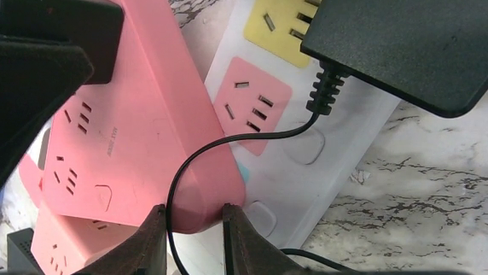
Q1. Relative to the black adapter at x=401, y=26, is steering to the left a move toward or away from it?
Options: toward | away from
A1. away from

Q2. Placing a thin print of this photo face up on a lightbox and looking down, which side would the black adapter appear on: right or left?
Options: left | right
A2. right

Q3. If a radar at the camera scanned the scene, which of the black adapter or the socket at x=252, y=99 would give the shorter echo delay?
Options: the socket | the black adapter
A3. the black adapter

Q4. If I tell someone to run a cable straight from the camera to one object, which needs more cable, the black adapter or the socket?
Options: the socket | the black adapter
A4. the socket

